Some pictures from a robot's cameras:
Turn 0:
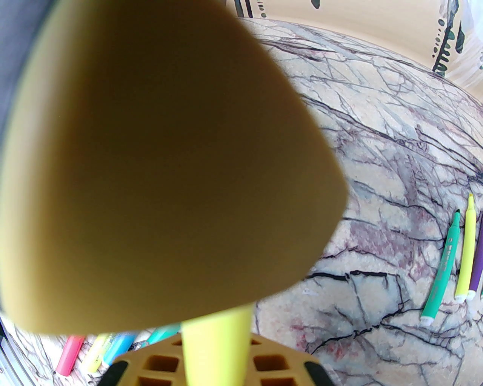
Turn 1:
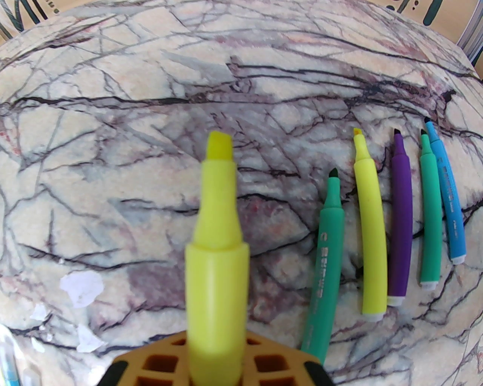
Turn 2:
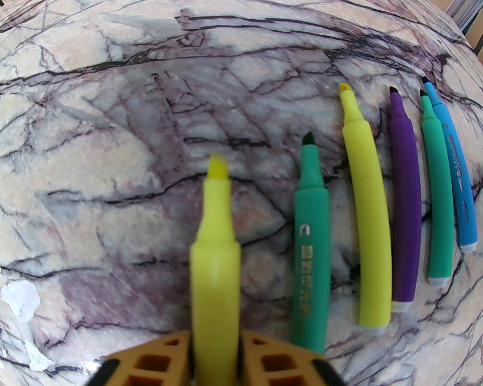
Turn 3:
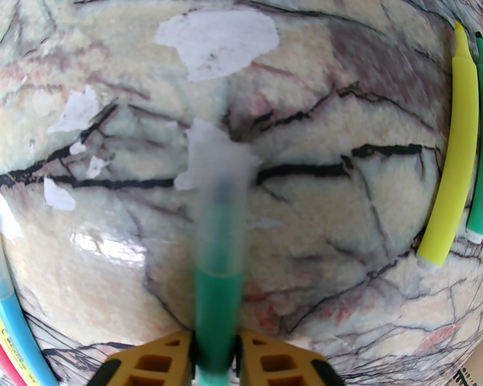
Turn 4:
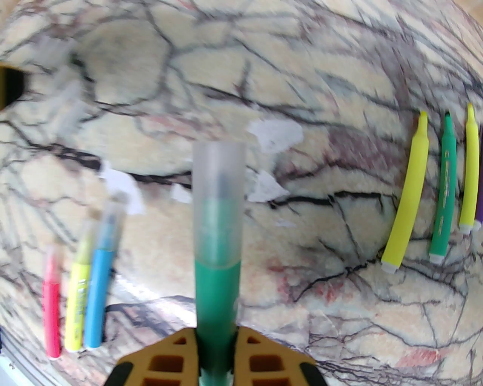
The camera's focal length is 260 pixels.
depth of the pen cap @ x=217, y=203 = 6.7 cm
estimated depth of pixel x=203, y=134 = 16.9 cm
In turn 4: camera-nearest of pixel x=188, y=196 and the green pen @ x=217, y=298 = the green pen @ x=217, y=298
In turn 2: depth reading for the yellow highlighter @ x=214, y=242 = 7.8 cm
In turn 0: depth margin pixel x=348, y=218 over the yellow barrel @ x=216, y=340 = 15.2 cm
